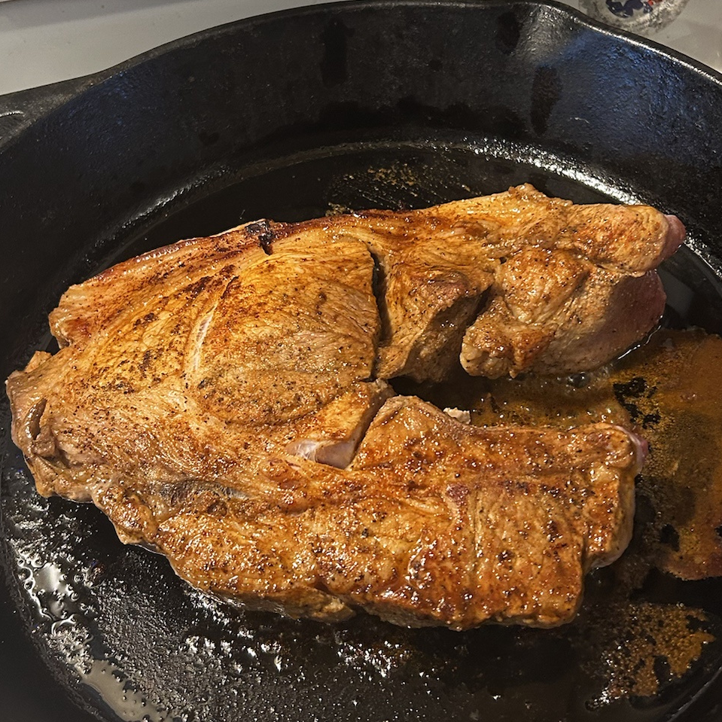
### Would you mind estimating how wide the seared pork steak at (323,427) is? Answer in a sentence.
To fit around the seared pork steak at (323,427), the fingers should spread 11.6 cm.

### In the real world, how long is the seared pork steak at (323,427)? Answer in a sentence.
The longest visible dimension of the seared pork steak at (323,427) is 19.2 cm.

